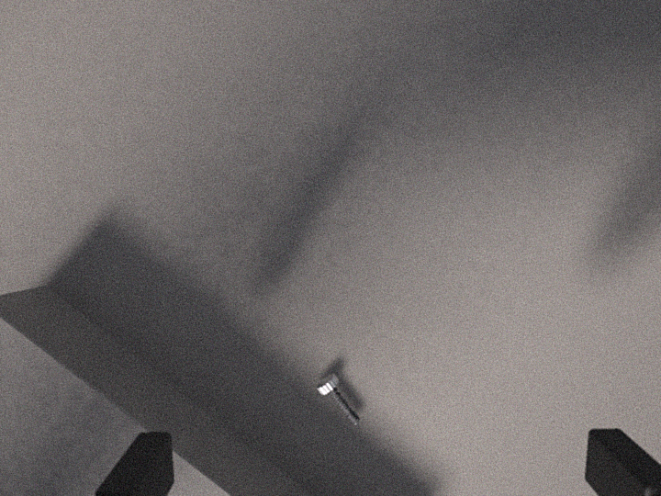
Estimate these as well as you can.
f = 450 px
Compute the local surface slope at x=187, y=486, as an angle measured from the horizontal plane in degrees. 0
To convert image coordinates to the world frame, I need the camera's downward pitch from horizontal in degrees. 85
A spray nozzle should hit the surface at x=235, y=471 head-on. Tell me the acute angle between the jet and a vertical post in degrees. 90
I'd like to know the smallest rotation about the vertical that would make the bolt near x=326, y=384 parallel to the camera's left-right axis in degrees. 53
